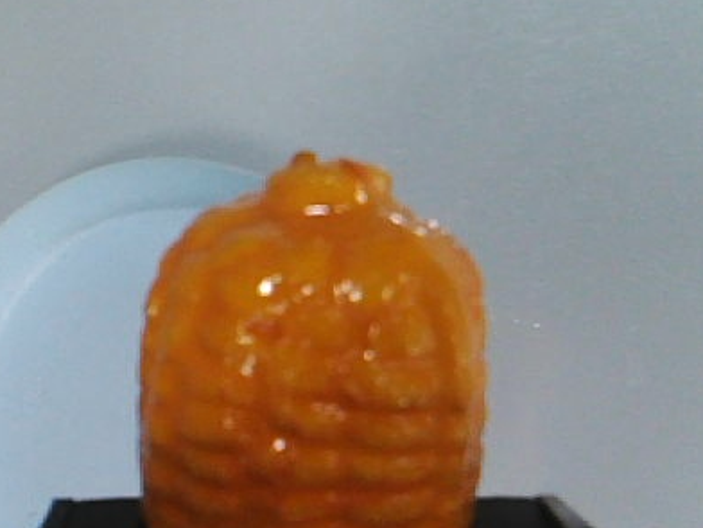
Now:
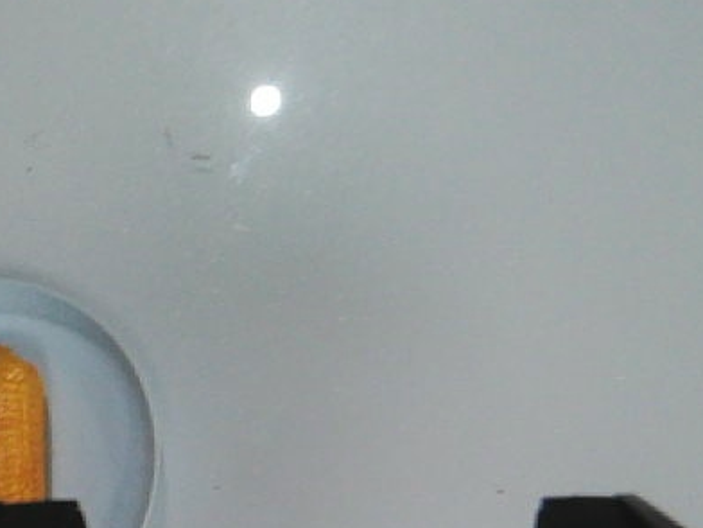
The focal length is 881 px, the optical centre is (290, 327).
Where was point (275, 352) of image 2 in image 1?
[652, 303]
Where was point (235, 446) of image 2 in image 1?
[566, 459]
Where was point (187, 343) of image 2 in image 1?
[493, 276]
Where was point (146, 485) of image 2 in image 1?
hidden
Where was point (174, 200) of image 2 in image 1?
[488, 20]
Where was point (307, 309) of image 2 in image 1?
out of view
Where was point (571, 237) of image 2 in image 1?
out of view
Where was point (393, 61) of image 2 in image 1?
out of view
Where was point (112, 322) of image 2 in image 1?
hidden
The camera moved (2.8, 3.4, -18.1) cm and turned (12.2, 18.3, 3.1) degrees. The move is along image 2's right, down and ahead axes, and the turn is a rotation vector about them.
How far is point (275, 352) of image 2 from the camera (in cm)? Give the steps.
In image 1: (652, 303)
Lens distortion: small
Without the rotation = (652, 303) rotated by (-12.2, -18.3, -3.1) degrees = (358, 478)
Parallax in y = 478 - 352 = 126 px
Pixels from centre = 478 - 327 = 151 px
Depth = (focal length * move down - pixels from centre * move ahead) / parallax = (881 * 3.4 - 151 * (-18.1)) / 126 = (2995.4 - (-2733.1)) / 126 = 5728.5 / 126 = 45.5 cm
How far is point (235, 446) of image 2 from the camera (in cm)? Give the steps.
In image 1: (566, 459)
Lens distortion: small
Without the rotation = (566, 459) rotated by (-12.2, -18.3, -3.1) degrees = (294, 642)
Parallax in y = 642 - 446 = 196 px
Pixels from centre = 642 - 327 = 315 px
Depth = (focal length * move down - pixels from centre * move ahead) / parallax = (881 * 3.4 - 315 * (-18.1)) / 196 = (2995.4 - (-5701.5)) / 196 = 8696.9 / 196 = 44.4 cm
